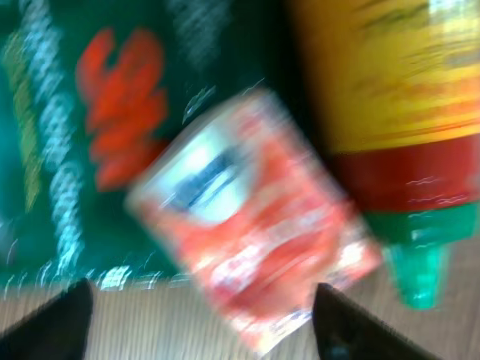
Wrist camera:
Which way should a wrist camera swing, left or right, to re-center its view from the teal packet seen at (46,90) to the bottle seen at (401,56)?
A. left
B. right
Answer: B.
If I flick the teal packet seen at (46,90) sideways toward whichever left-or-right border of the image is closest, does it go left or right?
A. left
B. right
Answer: A.
